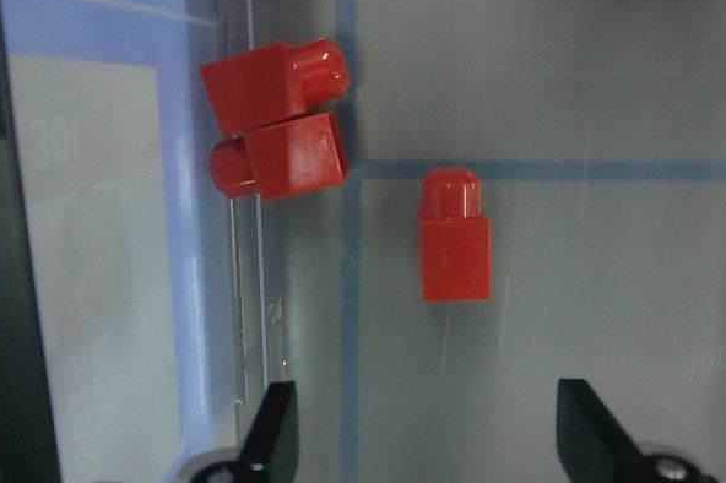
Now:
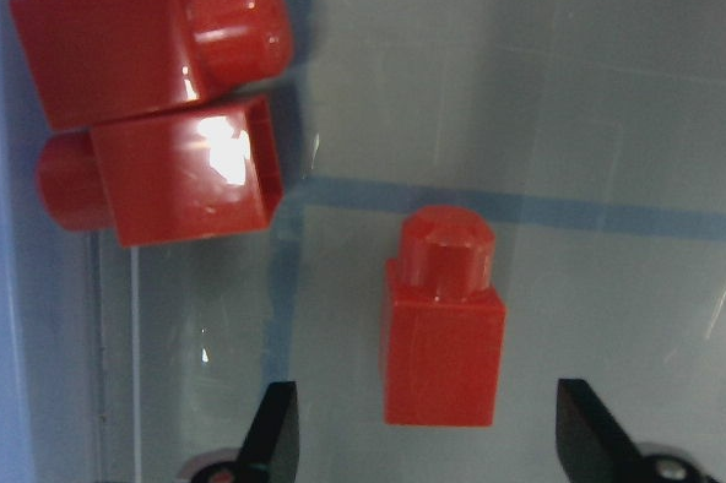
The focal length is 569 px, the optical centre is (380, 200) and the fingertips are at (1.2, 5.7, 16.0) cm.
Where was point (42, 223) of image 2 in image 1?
[211, 197]
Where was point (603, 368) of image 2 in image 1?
[574, 267]
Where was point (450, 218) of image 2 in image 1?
[453, 172]
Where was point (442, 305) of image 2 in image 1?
[451, 222]
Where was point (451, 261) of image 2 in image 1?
[454, 195]
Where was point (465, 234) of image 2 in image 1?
[461, 179]
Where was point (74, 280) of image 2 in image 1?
[225, 234]
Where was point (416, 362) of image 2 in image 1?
[438, 258]
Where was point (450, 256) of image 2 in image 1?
[453, 192]
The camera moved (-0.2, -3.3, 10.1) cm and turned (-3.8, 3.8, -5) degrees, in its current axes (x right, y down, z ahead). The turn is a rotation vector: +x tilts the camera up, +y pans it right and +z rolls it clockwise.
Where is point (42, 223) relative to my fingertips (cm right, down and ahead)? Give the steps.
Same point in image 1: (211, 197)
Lens distortion: small
Without the rotation = (211, 197) rotated by (3.8, -3.8, 5) degrees = (171, 142)
Parallax in x = 171 - 42 = 129 px
Pixels from centre = 171 - 380 = -209 px
Depth = (focal length * move right - pixels from centre * move ahead) / parallax = (569 * (-0.2) - (-209) * 10.1) / 129 = (-113.8 - (-2110.9)) / 129 = 1997.1 / 129 = 15.5 cm
Right of the camera = (x - centre x) * depth / focal length = (42 - 380) * 15.5 / 569 = -9.2 cm
Down from the camera = (y - centre y) * depth / focal length = (223 - 200) * 15.5 / 569 = 0.6 cm
From the fingertips = (right, down, depth) - fingertips = (-9.2, 0.6, 15.5) - (1.2, 5.7, 16.0) = (-10.4, -5.1, -0.5) cm
Is that point where the fingertips would close? no
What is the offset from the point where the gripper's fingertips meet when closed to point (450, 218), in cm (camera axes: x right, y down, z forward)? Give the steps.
Same point in image 1: (453, 172)
Lens distortion: small
Without the rotation = (453, 172) rotated by (3.8, -3.8, 5) degrees = (419, 139)
Parallax in y = 139 - 218 = -79 px
Pixels from centre = 139 - 200 = -61 px
Depth = (focal length * move down - pixels from centre * move ahead) / parallax = (569 * (-3.3) - (-61) * 10.1) / (-79) = (-1877.7 - (-616.1)) / (-79) = -1261.6 / (-79) = 16.0 cm
Right of the camera = (x - centre x) * depth / focal length = (450 - 380) * 16.0 / 569 = 2.0 cm
Down from the camera = (y - centre y) * depth / focal length = (218 - 200) * 16.0 / 569 = 0.5 cm
From the fingertips = (right, down, depth) - fingertips = (2.0, 0.5, 16.0) - (1.2, 5.7, 16.0) = (0.8, -5.2, 0.0) cm
Is that point where the fingertips would close? no
